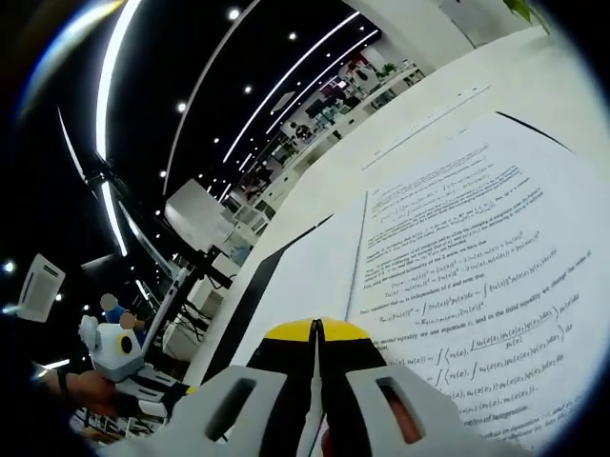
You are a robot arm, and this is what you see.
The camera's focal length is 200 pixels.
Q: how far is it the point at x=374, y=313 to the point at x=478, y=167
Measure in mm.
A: around 134 millimetres
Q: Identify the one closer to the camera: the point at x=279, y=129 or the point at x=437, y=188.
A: the point at x=437, y=188
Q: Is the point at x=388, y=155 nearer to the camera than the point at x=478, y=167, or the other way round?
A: the point at x=478, y=167
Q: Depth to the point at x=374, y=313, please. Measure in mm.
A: around 112 millimetres
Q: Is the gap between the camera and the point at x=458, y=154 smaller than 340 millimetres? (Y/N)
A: Y
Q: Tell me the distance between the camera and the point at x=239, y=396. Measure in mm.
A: around 45 millimetres
